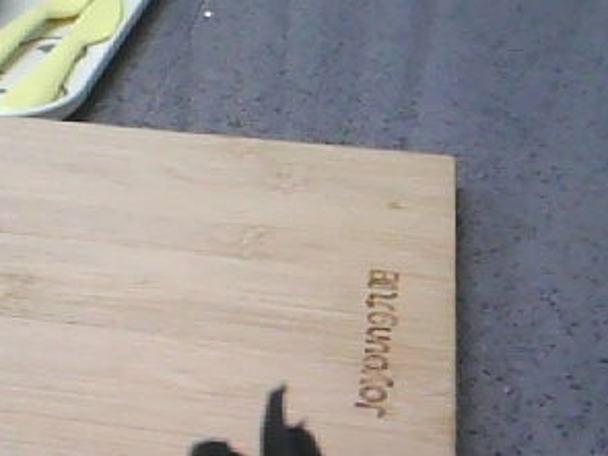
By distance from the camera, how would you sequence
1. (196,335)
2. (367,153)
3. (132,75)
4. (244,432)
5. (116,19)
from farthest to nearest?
(116,19) > (132,75) > (367,153) > (196,335) > (244,432)

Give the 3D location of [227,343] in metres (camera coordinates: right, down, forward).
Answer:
(-0.023, 0.035, 0.308)

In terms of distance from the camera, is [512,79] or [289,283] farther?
[512,79]

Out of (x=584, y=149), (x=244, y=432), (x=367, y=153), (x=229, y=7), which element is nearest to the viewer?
(x=244, y=432)

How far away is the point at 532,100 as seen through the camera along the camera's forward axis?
496mm

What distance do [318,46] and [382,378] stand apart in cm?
27.7

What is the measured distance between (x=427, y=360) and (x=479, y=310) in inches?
2.16

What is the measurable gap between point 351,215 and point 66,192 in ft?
0.35

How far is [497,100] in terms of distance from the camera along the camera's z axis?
1.620 ft

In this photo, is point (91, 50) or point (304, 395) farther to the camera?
point (91, 50)

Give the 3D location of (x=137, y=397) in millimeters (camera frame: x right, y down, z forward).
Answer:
(-48, 48, 286)

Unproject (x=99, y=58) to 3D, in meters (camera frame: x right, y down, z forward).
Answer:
(-0.097, -0.081, 0.480)

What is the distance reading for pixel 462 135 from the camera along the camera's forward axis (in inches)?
18.18

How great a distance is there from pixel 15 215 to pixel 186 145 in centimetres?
7.9

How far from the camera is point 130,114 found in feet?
1.51

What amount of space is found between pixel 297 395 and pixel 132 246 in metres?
0.09

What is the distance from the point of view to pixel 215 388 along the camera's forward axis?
0.955ft

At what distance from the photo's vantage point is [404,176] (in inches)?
15.53

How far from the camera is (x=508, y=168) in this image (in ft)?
1.44

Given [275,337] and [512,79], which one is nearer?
[275,337]

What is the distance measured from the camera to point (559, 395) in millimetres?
321

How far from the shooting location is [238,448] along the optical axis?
0.893ft

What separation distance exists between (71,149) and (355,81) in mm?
162
